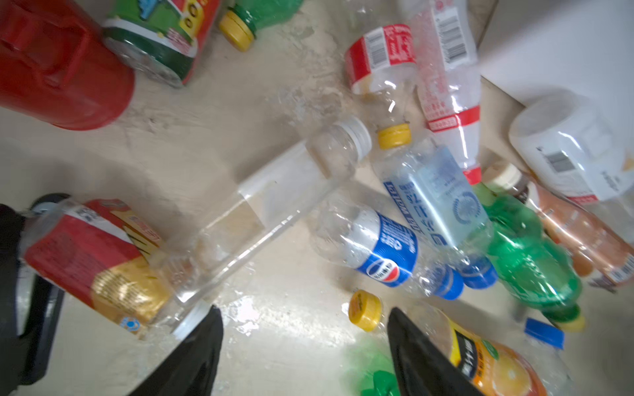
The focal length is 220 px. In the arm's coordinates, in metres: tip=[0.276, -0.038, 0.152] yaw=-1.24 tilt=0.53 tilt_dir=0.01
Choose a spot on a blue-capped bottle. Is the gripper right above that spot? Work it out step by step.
Blue-capped bottle: pixel (419, 172)
Where the gripper would land: (283, 249)
Error right in the picture ≈ 0.119 m
Error up in the picture ≈ 0.071 m
Picture right, in the arm's axes = (cos(yaw), sin(yaw)) = (cos(-1.24), sin(-1.24)) = (0.325, -0.946)
Picture up, in the arm's axes = (-sin(yaw), cos(yaw)) = (0.946, 0.325)
Move = error right × picture right + error up × picture up = 0.119 × (0.325, -0.946) + 0.071 × (0.946, 0.325) = (0.106, -0.089) m
Goal = tip + move = (0.276, -0.038) + (0.106, -0.089) = (0.382, -0.127) m
Distance to move = √(0.106² + (-0.089)²) = 0.138 m
Lined up (within 0.02 m)? 0.138 ≥ 0.02, so no
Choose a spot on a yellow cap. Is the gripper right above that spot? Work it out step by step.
Yellow cap: pixel (234, 28)
Where the gripper would land: (283, 249)
Error right in the picture ≈ -0.046 m
Error up in the picture ≈ 0.192 m
Picture right, in the arm's axes = (cos(yaw), sin(yaw)) = (cos(-1.24), sin(-1.24)) = (0.325, -0.946)
Picture up, in the arm's axes = (-sin(yaw), cos(yaw)) = (0.946, 0.325)
Move = error right × picture right + error up × picture up = -0.046 × (0.325, -0.946) + 0.192 × (0.946, 0.325) = (0.167, 0.106) m
Goal = tip + move = (0.276, -0.038) + (0.167, 0.106) = (0.443, 0.068) m
Distance to move = √(0.167² + 0.106²) = 0.198 m
Lined up (within 0.02 m)? 0.198 ≥ 0.02, so no
